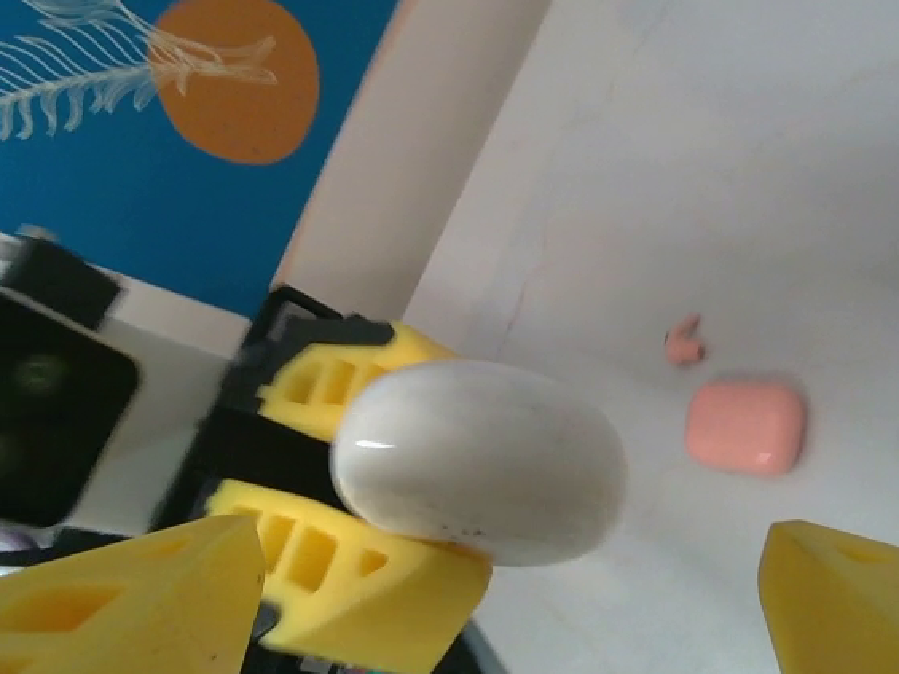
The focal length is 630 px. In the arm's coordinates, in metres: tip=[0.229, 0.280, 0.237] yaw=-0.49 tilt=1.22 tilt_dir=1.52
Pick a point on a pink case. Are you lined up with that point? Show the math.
Pink case: at (745, 424)
Going straight down, the gripper lands at: (511, 549)
Error right in the image ~ -0.066 m (measured in the arm's xy plane; from this camera angle, the point appears right of the landing spot)
Error up in the image ~ 0.098 m
Image right, in the arm's axes = (cos(yaw), sin(yaw)) = (cos(-0.49), sin(-0.49)) = (0.882, -0.471)
Image up, in the arm's axes = (-sin(yaw), cos(yaw)) = (0.471, 0.882)
Move = error right * image right + error up * image up = -0.066 * (0.882, -0.471) + 0.098 * (0.471, 0.882) = (-0.012, 0.118) m
Target = tip + move = (0.229, 0.280) + (-0.012, 0.118) = (0.217, 0.398) m
Distance to move = sqrt((-0.012)**2 + 0.118**2) = 0.119 m
Lined up (within 0.02 m)? 0.119 >= 0.02, so no
